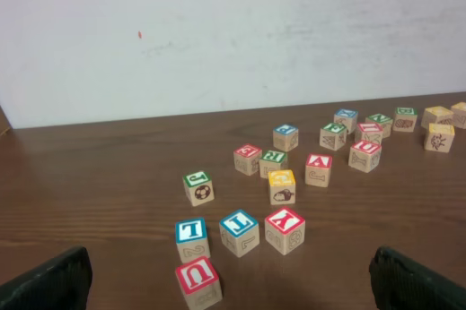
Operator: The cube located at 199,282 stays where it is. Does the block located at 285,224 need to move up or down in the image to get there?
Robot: Down
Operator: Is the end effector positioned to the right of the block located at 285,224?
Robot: Nope
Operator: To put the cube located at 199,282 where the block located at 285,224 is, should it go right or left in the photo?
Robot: Right
